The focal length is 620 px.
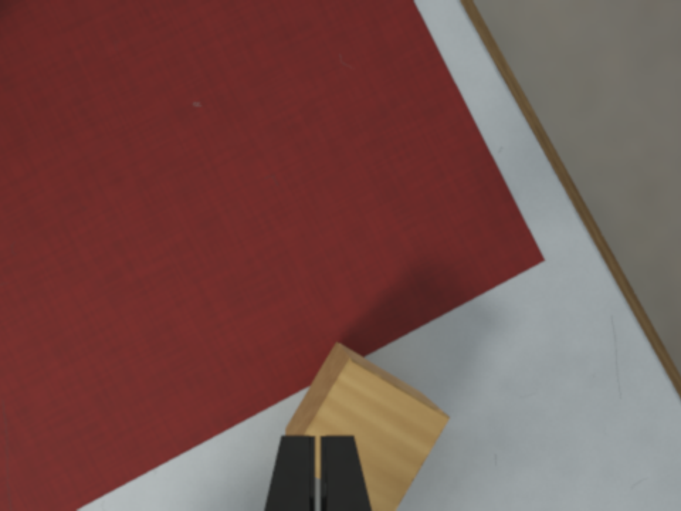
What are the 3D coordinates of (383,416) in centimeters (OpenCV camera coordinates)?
(1.2, 4.7, 17.9)

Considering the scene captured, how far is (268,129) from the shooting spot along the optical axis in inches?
8.25

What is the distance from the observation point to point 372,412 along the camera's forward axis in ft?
0.59

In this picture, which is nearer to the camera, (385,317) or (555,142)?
(385,317)

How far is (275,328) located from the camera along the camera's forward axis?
210 mm

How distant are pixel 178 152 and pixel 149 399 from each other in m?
0.08

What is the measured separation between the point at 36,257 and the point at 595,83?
681 millimetres

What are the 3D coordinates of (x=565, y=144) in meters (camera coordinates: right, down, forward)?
(0.301, -0.150, 0.847)

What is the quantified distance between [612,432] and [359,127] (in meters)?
0.14

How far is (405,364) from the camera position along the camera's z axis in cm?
21.6

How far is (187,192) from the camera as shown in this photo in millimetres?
206

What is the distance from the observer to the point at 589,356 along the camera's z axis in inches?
8.81

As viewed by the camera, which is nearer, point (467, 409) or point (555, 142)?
point (467, 409)

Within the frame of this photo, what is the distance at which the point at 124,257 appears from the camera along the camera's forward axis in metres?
0.20

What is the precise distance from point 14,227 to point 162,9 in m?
0.09

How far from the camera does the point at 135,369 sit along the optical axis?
20.4cm
